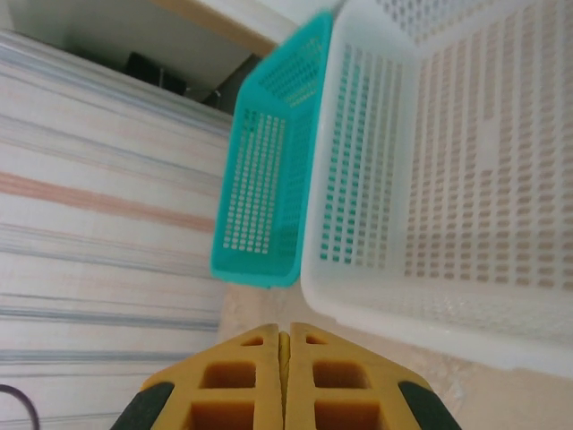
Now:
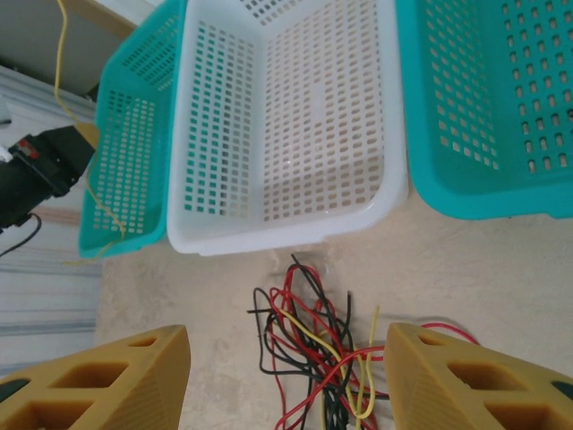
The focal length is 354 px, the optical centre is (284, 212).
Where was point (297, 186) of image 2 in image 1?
[451, 244]
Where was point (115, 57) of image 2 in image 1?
[252, 77]
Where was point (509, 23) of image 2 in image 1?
out of view
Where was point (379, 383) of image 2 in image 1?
out of view
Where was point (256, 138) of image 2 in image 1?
[400, 176]
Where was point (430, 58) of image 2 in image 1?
out of view
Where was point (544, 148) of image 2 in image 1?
out of view
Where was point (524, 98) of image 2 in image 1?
out of view
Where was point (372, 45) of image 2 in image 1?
out of view
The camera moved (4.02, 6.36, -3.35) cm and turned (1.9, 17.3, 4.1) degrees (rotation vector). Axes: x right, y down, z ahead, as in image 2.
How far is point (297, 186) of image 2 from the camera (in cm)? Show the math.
Match in image 1: (451, 244)
Lens distortion: small
Without the rotation = (451, 244) rotated by (-1.9, -17.3, -4.1) degrees = (336, 245)
Parallax in y = 245 - 186 = 59 px
Pixels from centre = 245 - 212 = 33 px
Depth = (focal length × move down - pixels from centre × move ahead) / parallax = (354 × 6.36 - 33 × (-3.35)) / 59 = (2251.44 - (-110.55)) / 59 = 2361.99 / 59 = 40.0 cm
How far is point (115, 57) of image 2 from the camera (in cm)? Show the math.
Match in image 1: (252, 77)
Lens distortion: small
Without the rotation = (252, 77) rotated by (-1.9, -17.3, -4.1) degrees = (129, 87)
Parallax in y = 87 - 57 = 30 px
Pixels from centre = 87 - 212 = -125 px
Depth = (focal length × move down - pixels from centre × move ahead) / parallax = (354 × 6.36 - (-125) × (-3.35)) / 30 = (2251.44 - 418.75) / 30 = 1832.69 / 30 = 61.1 cm
